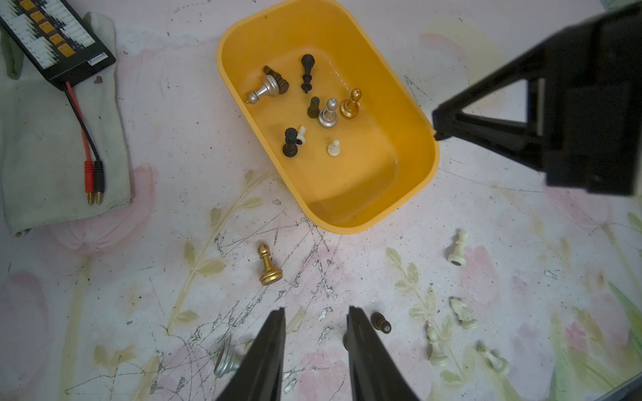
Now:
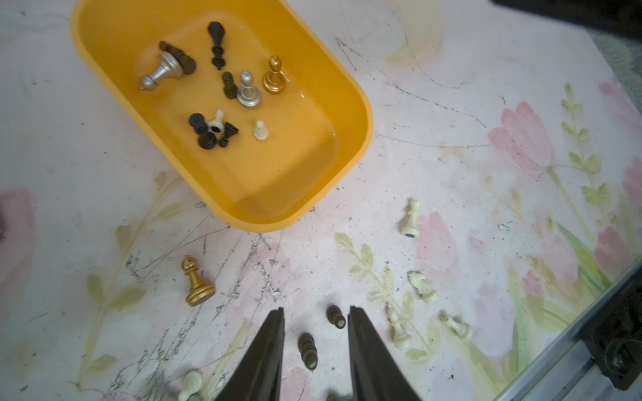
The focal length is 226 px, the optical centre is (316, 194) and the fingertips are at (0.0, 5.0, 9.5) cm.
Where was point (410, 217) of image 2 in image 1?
[458, 246]
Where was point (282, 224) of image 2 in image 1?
[348, 230]
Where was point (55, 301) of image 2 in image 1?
[160, 259]
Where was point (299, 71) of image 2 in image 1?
[372, 103]
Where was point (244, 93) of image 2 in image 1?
[325, 115]
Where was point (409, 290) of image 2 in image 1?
[449, 314]
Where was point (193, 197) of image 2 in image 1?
[271, 194]
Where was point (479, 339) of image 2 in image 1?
[514, 378]
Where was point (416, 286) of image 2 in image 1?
[457, 312]
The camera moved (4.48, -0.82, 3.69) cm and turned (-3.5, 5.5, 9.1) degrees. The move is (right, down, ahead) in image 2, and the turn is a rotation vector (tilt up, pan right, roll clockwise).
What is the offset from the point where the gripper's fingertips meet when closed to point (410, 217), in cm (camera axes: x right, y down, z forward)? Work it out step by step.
In image 1: (458, 246)
Lens distortion: small
Without the rotation = (458, 246) rotated by (3.5, -5.5, -9.1) degrees = (433, 209)
Parallax in x = 433 − 410 = 23 px
Pixels from centre = 433 − 316 = 117 px
Depth = (focal length × move right − pixels from centre × move ahead) ÷ parallax = (226 × 4.48 − 117 × 3.69) ÷ 23 = (1012.48 − 431.73) ÷ 23 = 580.75 ÷ 23 = 25.2 cm
Right of the camera ≈ 10.5 cm
Down from the camera ≈ 2.3 cm
Offset = (right, down, depth) − fingertips = (10.5, 2.3, 25.2) − (0.0, 5.0, 9.5) = (10.5, -2.7, 15.7) cm
Is that point where the fingertips would close? no
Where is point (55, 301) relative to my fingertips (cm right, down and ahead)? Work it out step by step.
In image 1: (160, 259)
Lens distortion: small
Without the rotation = (160, 259) rotated by (3.5, -5.5, -9.1) degrees = (141, 275)
Parallax in x = 141 − 55 = 86 px
Pixels from centre = 141 − 316 = -175 px
Depth = (focal length × move right − pixels from centre × move ahead) ÷ parallax = (226 × 4.48 − (-175) × 3.69) ÷ 86 = (1012.48 − (-645.75)) ÷ 86 = 1658.23 ÷ 86 = 19.3 cm
Right of the camera ≈ -22.5 cm
Down from the camera ≈ 8.7 cm
Offset = (right, down, depth) − fingertips = (-22.5, 8.7, 19.3) − (0.0, 5.0, 9.5) = (-22.5, 3.7, 9.8) cm
Is that point where the fingertips would close? no
